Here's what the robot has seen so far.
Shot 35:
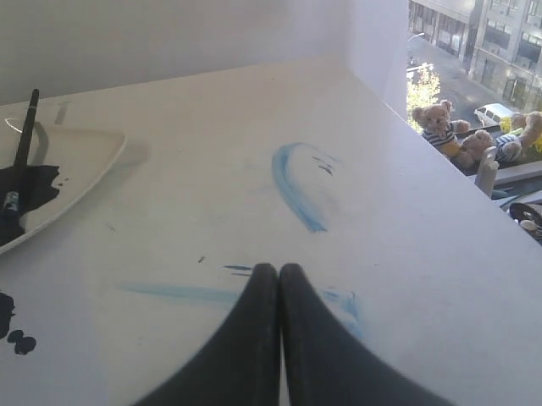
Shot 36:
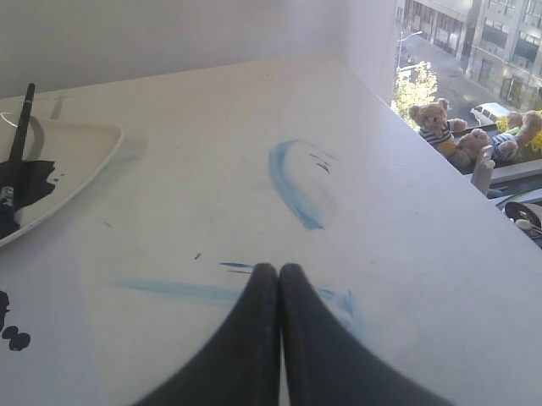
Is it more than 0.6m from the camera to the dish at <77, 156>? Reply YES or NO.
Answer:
NO
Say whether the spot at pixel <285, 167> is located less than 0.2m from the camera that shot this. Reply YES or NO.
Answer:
NO
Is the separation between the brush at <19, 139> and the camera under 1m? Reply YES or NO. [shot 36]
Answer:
YES
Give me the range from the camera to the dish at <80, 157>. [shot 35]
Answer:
It's roughly 0.490m from the lens.
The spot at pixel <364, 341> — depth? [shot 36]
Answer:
0.274m from the camera.
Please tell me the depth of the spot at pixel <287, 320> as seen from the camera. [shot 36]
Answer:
The camera is 0.091m from the spot at pixel <287, 320>.
